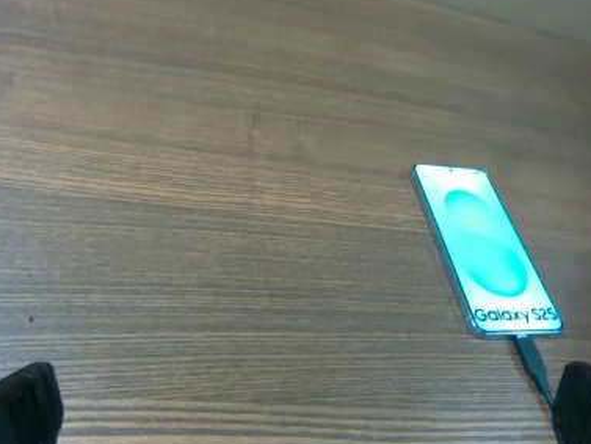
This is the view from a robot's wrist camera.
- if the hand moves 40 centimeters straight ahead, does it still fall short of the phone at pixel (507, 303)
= no
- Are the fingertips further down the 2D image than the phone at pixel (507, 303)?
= yes
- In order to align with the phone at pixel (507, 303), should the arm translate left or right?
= right
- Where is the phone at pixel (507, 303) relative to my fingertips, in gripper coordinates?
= 12.7 centimeters to the right; 12.7 centimeters down; 19.8 centimeters forward
